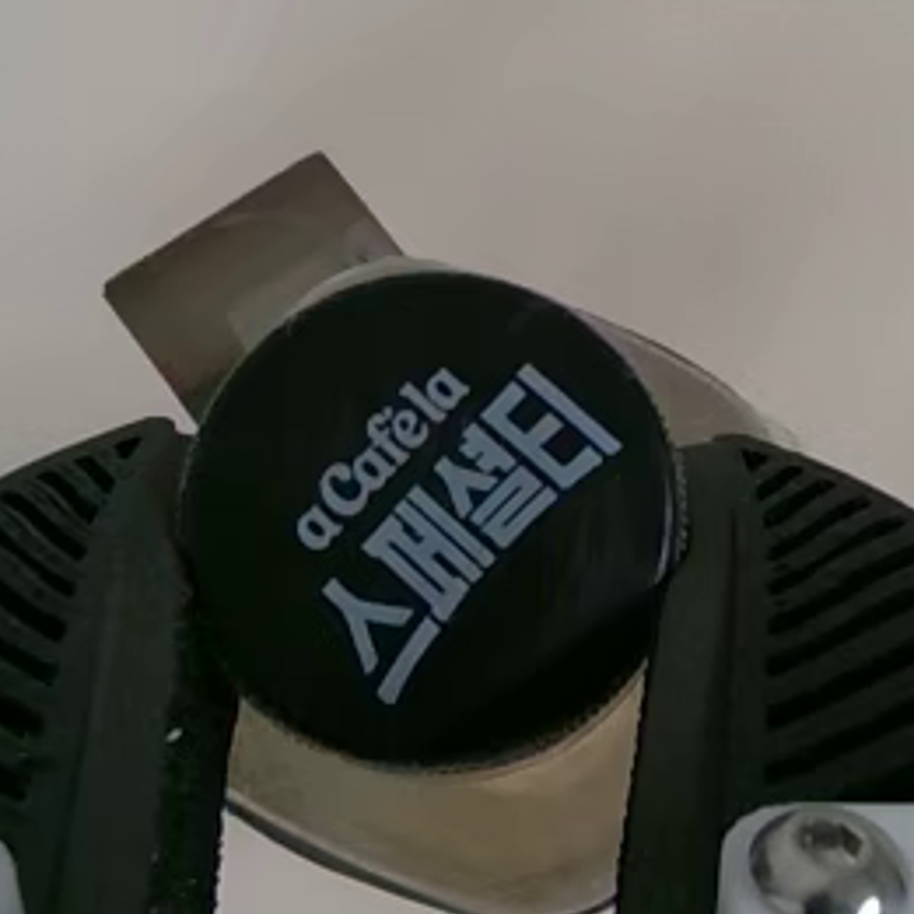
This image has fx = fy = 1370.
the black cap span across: 0.038 metres
